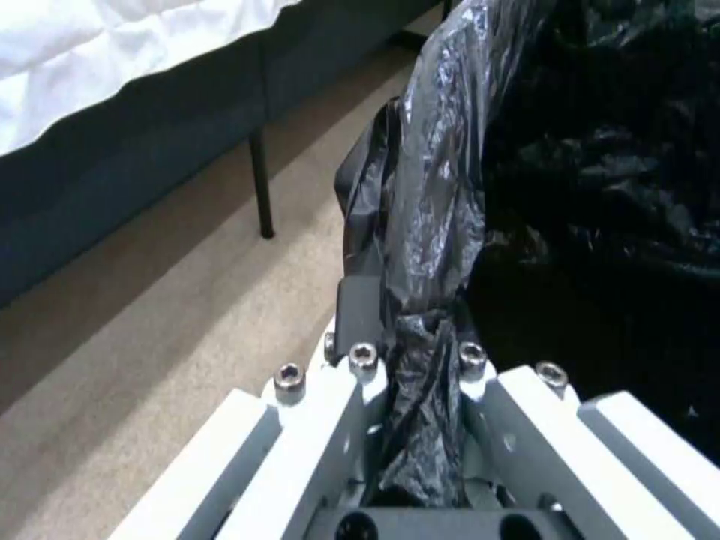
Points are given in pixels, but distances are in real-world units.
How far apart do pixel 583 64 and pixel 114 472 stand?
0.560 m

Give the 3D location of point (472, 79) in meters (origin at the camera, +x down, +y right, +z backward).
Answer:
(-0.048, 0.038, -0.122)

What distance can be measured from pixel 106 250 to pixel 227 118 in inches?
13.48

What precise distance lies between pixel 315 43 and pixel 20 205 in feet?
1.535

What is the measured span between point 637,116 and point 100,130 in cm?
45.4

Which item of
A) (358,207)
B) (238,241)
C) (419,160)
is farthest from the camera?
(238,241)

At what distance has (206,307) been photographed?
0.611 m

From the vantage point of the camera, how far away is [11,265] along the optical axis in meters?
0.350

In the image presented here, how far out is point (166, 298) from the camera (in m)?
0.615

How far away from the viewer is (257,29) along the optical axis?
1.553 feet

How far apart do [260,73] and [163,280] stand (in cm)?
31.9

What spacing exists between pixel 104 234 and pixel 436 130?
0.449 m

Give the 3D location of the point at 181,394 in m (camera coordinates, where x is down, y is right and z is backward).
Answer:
(0.135, -0.252, -0.516)

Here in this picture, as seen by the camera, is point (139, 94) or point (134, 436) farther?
point (134, 436)

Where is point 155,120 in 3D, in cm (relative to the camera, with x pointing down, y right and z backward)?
(-13.1, -24.0, -42.8)

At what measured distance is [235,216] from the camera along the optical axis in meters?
0.755

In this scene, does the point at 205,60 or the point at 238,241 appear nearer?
the point at 205,60

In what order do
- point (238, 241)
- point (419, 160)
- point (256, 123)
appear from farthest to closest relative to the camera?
point (238, 241) → point (256, 123) → point (419, 160)

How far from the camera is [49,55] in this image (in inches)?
11.79

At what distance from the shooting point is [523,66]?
6.34 inches

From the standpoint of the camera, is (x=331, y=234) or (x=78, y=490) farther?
(x=331, y=234)

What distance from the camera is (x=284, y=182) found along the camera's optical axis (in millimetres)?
836

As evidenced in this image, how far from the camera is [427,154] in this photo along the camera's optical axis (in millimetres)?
112
